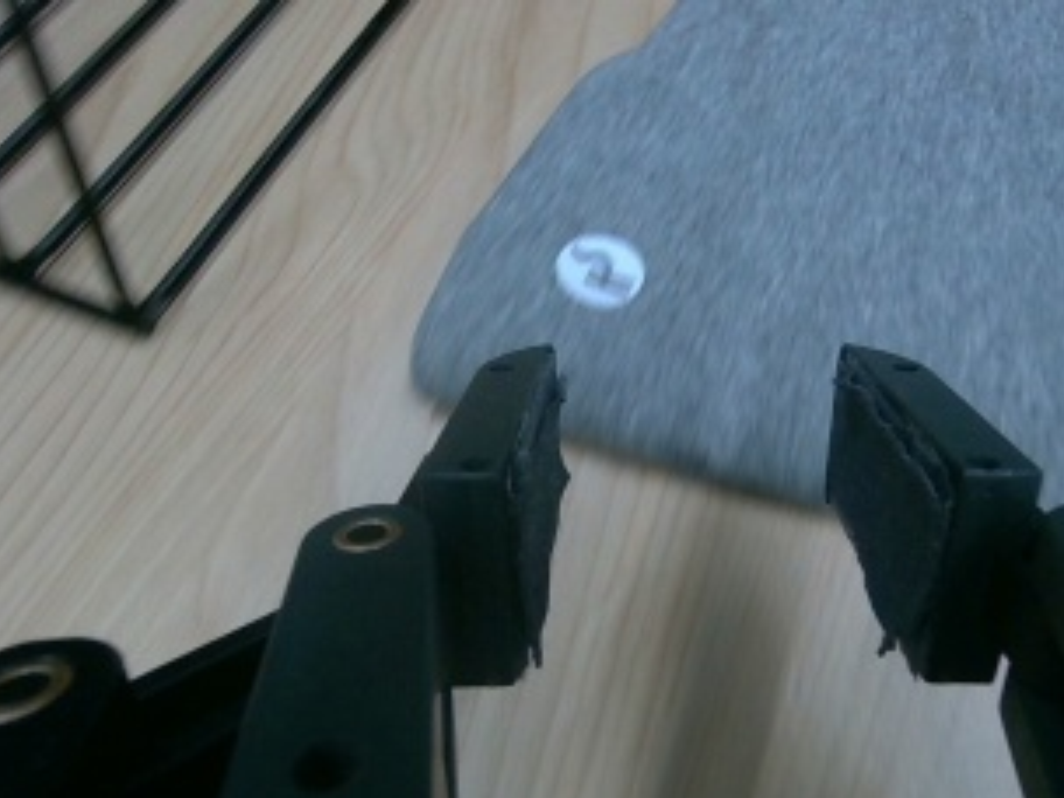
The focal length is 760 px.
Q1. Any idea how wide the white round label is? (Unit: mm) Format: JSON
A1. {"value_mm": 17}

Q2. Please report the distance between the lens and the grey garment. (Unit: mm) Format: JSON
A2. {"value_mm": 160}

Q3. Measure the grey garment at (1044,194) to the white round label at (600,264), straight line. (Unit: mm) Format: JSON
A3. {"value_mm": 95}

